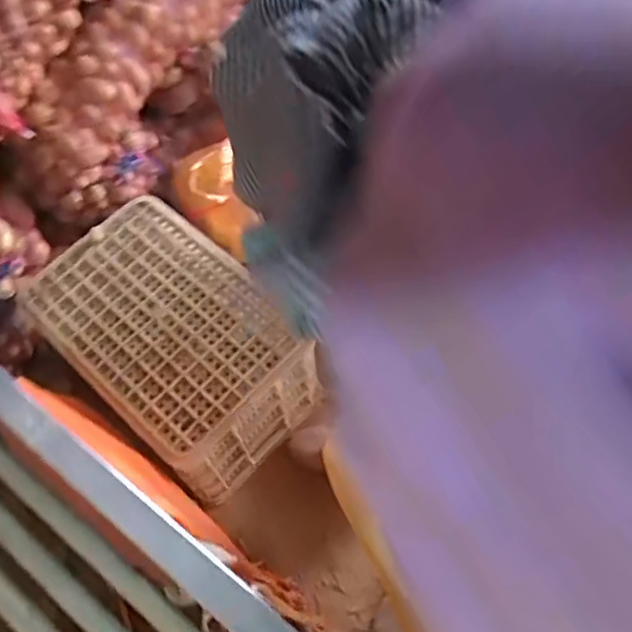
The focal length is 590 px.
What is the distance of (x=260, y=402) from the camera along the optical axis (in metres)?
1.098

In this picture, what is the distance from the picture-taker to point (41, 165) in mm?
1305

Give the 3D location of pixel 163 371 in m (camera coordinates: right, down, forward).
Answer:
(-0.288, 0.105, 1.104)

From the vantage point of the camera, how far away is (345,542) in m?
1.206

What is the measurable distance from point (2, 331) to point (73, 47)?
67.1cm

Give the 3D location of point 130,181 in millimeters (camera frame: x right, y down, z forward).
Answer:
(-468, -335, 1457)

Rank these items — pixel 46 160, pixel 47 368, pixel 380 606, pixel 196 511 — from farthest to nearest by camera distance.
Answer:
pixel 47 368 > pixel 46 160 > pixel 380 606 > pixel 196 511

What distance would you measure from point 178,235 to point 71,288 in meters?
0.251

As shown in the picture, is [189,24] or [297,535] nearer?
[297,535]

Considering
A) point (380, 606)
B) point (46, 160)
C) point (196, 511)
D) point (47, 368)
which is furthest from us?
point (47, 368)

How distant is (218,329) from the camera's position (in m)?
1.150

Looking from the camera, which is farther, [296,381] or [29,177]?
[29,177]

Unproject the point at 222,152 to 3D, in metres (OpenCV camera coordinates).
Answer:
(-0.238, -0.410, 1.480)

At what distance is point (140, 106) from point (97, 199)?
0.250 metres

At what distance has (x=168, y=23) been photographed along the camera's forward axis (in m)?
1.361

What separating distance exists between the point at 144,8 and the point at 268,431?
38.08 inches

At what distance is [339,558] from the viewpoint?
3.932 feet

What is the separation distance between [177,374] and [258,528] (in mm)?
367

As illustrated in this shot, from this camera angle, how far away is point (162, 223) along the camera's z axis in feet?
4.273

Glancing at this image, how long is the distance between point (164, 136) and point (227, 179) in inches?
9.73

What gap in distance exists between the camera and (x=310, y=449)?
1283 millimetres

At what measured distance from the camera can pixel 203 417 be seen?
3.465ft

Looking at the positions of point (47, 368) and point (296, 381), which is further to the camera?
point (47, 368)
